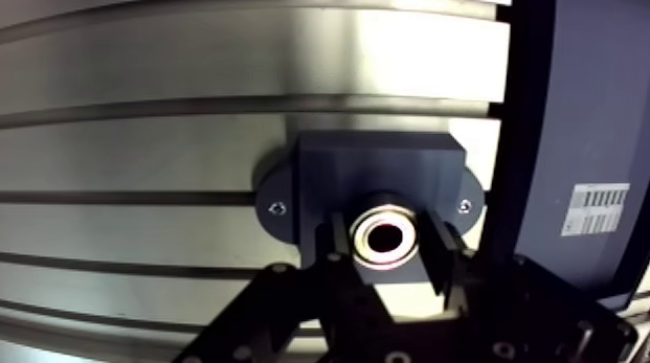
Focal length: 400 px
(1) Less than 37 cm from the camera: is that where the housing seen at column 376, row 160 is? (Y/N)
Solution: Y.
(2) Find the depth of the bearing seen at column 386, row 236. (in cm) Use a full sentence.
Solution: In camera coordinates, the bearing seen at column 386, row 236 has a depth of 17.9 cm.
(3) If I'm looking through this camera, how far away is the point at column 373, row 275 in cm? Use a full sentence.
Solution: The scene depth at the point at column 373, row 275 is 19.4 cm.
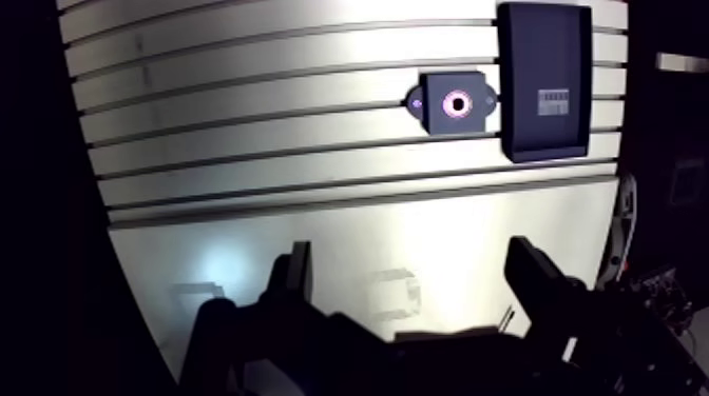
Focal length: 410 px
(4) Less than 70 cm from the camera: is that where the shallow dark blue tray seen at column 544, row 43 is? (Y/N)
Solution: Y.
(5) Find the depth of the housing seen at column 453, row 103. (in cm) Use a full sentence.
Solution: In camera coordinates, the housing seen at column 453, row 103 has a depth of 47.0 cm.
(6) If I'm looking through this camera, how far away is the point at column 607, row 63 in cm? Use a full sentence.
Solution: The scene depth at the point at column 607, row 63 is 46.8 cm.
